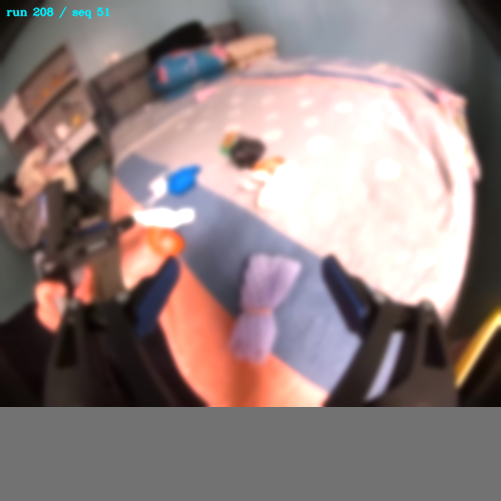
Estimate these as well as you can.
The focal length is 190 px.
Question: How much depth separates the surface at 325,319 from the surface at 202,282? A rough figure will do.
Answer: around 7 centimeters

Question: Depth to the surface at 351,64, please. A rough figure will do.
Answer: around 97 centimeters

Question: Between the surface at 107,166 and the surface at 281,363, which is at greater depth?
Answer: the surface at 107,166

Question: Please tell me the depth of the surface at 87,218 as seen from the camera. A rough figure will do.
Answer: around 114 centimeters

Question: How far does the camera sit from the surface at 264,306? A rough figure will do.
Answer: around 18 centimeters

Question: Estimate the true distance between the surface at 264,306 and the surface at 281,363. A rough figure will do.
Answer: around 7 centimeters

